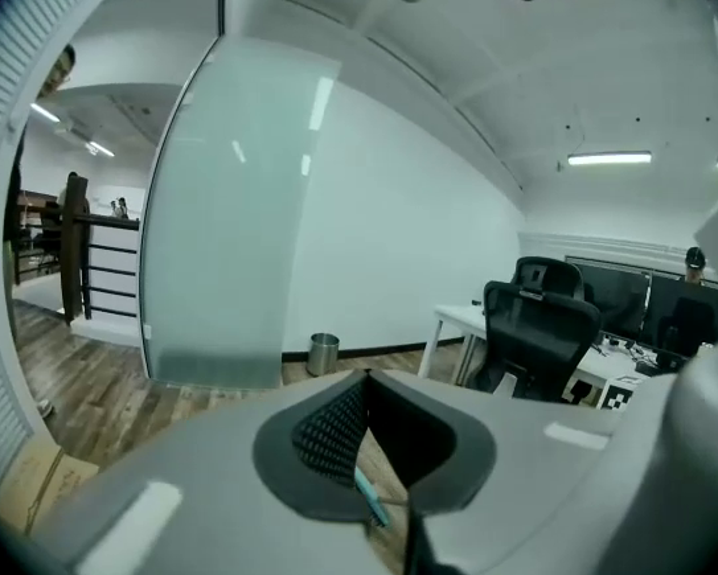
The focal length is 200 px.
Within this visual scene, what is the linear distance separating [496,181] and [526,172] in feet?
4.441

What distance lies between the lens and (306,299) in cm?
155.6

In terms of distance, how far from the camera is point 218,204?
0.952 metres

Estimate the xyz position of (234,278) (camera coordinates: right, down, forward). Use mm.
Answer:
(-742, -47, 1082)

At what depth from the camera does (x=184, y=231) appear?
2.919 feet

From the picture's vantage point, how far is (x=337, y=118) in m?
1.357

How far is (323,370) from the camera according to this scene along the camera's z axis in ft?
4.946

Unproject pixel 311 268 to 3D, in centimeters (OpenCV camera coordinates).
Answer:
(-37.3, -14.3, 152.7)

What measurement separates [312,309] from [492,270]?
9.338 feet

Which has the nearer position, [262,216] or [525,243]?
[262,216]

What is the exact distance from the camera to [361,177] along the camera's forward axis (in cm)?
156.6

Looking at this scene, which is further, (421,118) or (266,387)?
(421,118)

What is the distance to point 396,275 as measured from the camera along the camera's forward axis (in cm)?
192.3

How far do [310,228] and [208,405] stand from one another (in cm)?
136.5

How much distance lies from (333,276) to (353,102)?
5.333 ft

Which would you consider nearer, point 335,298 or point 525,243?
point 335,298

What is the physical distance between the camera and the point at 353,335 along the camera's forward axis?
184.4 cm

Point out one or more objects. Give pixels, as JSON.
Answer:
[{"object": "frosted glass panel", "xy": [228, 225]}]
